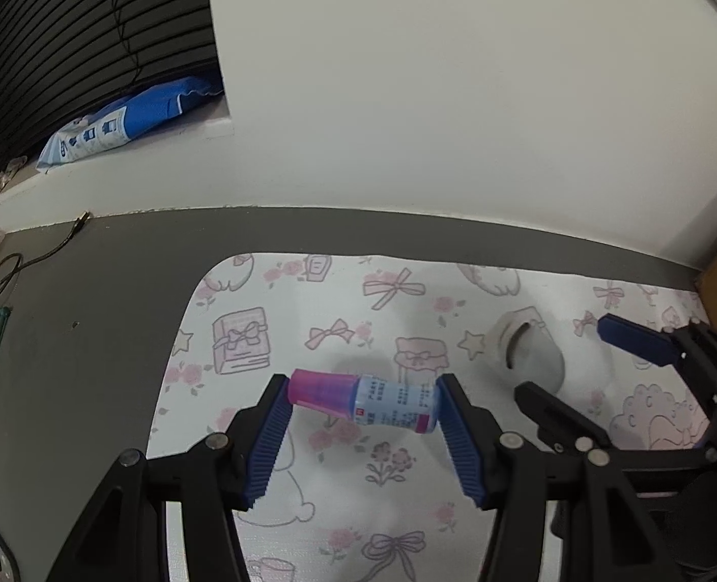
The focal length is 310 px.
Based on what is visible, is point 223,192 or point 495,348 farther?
point 223,192

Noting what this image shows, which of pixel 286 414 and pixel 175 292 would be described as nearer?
pixel 286 414

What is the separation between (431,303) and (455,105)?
0.435ft

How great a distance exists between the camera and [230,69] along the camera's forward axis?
15.4cm

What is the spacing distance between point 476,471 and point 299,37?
0.720 feet

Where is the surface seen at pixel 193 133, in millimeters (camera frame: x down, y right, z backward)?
(-121, -127, -193)

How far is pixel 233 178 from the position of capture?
231 mm

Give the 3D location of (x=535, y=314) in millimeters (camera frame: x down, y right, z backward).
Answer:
(16, 123, -193)

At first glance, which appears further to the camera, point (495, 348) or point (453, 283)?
point (453, 283)

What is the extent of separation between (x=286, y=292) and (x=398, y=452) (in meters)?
0.122

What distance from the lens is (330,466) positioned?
14.2 cm

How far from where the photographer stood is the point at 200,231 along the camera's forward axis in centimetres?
24.1

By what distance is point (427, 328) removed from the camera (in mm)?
188

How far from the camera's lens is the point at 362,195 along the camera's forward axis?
0.242 metres

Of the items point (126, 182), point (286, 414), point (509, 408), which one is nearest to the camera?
point (286, 414)

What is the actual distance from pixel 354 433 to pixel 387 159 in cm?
18.2

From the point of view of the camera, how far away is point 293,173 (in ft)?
0.743

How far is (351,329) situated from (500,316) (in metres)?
0.099

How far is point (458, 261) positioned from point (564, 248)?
4.32 inches

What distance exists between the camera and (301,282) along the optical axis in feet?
0.684

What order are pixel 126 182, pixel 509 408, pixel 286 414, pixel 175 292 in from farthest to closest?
pixel 126 182 → pixel 175 292 → pixel 509 408 → pixel 286 414

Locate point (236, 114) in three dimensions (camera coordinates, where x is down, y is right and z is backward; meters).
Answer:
(-0.125, -0.086, -0.183)

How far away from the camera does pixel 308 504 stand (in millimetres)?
130
